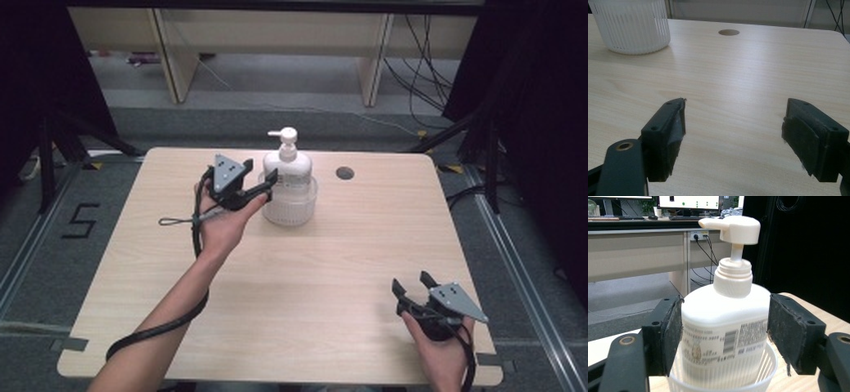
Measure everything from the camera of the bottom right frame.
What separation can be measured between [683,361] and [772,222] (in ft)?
4.172

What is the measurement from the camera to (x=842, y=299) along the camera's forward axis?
1.079m

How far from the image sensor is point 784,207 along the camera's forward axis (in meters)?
1.140

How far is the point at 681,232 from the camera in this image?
148.8 centimetres

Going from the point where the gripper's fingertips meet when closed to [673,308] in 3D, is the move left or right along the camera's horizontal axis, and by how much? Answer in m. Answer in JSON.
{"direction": "left", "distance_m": 0.028}

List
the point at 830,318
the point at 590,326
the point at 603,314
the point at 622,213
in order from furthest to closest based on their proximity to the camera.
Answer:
the point at 622,213 → the point at 603,314 → the point at 590,326 → the point at 830,318

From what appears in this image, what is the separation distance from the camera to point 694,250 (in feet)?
5.254

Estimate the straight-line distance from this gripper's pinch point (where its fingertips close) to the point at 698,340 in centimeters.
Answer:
6.1

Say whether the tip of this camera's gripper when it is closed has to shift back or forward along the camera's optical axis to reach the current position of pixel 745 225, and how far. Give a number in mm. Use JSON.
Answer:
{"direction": "forward", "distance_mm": 19}

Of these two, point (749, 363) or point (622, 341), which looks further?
point (749, 363)

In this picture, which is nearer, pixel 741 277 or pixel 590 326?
pixel 741 277

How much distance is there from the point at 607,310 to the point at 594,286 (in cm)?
61.4

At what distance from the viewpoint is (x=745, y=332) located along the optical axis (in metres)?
0.170

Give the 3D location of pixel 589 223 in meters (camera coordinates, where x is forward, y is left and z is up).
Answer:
(0.764, 0.578, 0.316)

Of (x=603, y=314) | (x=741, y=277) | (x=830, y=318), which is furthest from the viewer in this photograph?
(x=603, y=314)

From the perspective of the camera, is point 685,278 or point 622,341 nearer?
point 622,341

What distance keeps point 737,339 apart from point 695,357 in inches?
1.70

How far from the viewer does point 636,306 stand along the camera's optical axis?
164.9 cm

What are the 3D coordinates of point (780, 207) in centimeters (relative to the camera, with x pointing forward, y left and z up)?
(115.2, -39.6, 55.4)

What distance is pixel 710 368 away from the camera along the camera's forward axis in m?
0.175

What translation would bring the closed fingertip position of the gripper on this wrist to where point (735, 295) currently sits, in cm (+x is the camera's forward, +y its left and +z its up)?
(4.7, -1.0, 0.7)

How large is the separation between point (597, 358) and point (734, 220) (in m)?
0.349

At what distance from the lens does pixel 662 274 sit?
2.344 meters

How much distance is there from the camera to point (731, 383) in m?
0.197

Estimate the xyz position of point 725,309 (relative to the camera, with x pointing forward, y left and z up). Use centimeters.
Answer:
(15.5, -0.6, -1.4)

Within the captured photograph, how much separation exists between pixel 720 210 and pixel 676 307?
1935 millimetres

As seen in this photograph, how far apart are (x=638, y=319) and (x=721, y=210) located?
53.90 inches
